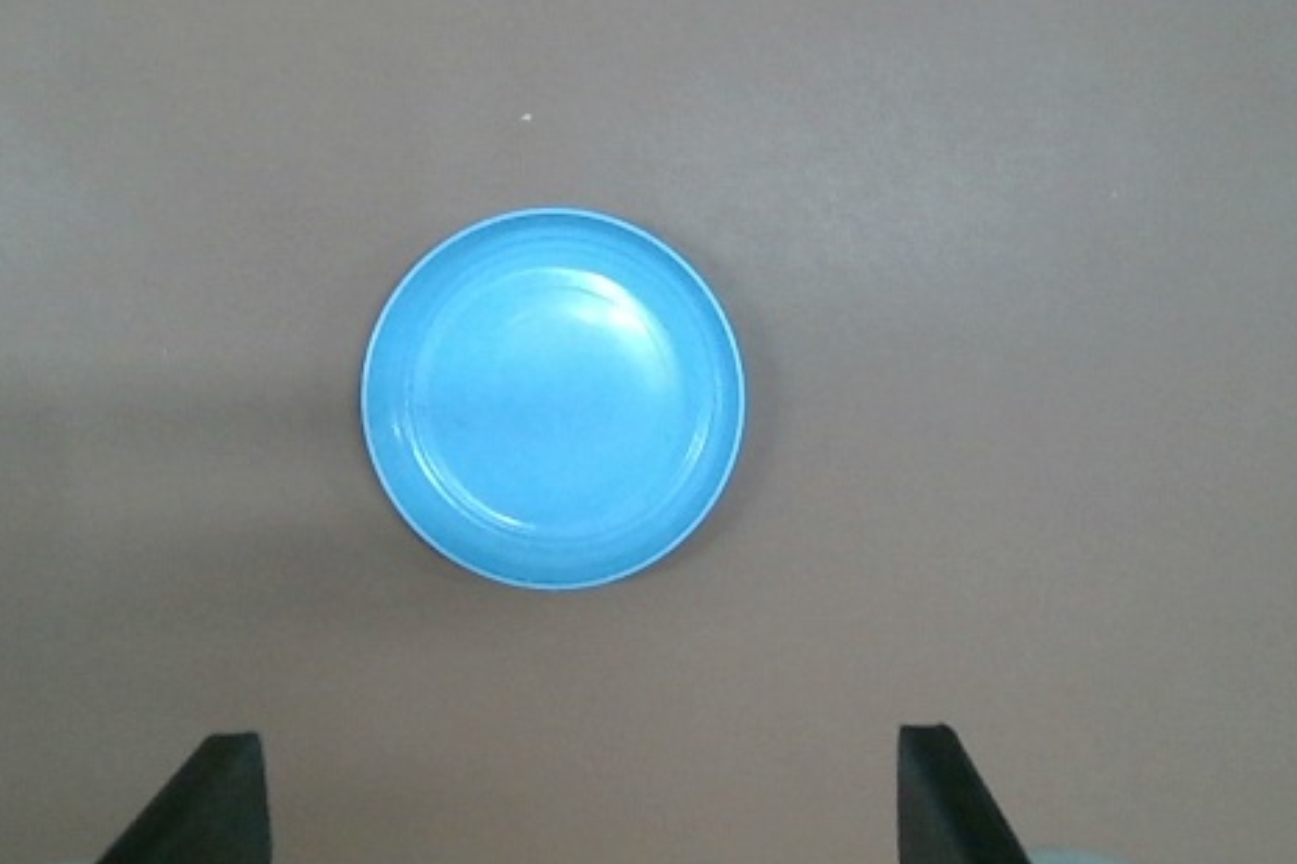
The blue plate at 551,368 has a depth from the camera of 57.0 cm.
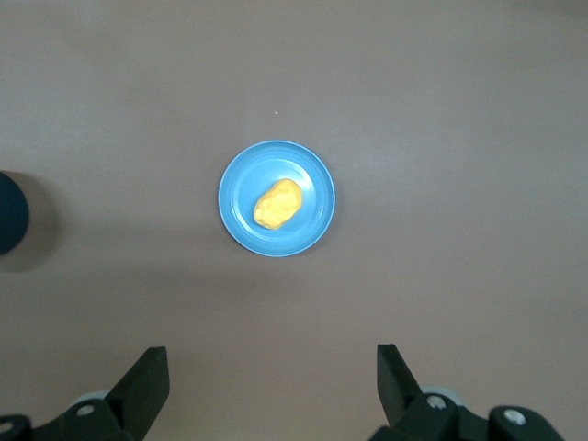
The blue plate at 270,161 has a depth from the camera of 62.0 cm.
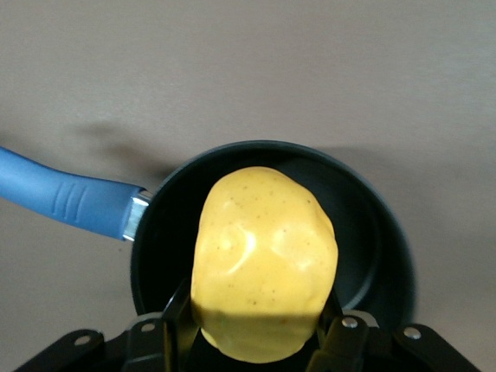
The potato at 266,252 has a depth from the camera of 12.2 cm.
